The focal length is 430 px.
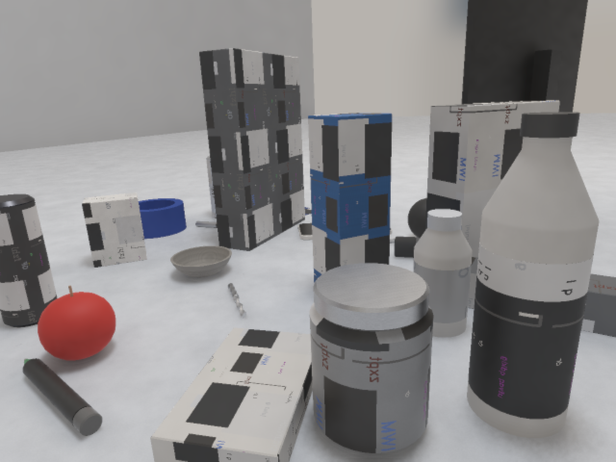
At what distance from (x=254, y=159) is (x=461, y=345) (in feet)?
1.297

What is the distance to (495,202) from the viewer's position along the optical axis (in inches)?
10.48

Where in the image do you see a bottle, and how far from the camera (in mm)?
[532, 283], 251 mm

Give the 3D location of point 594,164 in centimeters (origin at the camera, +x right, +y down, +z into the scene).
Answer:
(86.9, -20.3, 129.6)

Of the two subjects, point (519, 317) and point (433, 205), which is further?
point (433, 205)

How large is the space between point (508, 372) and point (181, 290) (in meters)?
0.381

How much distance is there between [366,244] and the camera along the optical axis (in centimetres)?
46.6

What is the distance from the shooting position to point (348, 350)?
24.9 cm

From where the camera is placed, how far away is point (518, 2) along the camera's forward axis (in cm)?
61.3

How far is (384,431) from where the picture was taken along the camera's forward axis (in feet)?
0.856

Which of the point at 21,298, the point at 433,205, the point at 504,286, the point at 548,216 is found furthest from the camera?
the point at 433,205

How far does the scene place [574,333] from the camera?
262mm

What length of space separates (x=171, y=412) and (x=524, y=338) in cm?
22.9

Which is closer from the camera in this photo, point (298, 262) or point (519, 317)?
point (519, 317)

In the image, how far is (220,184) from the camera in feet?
2.103

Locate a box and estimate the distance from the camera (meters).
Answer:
(242, 402), 0.287 meters

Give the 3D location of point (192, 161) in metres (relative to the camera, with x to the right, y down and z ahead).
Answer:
(-0.465, -0.282, 1.727)

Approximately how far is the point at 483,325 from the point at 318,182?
24.7 cm

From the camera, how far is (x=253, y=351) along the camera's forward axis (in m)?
0.345
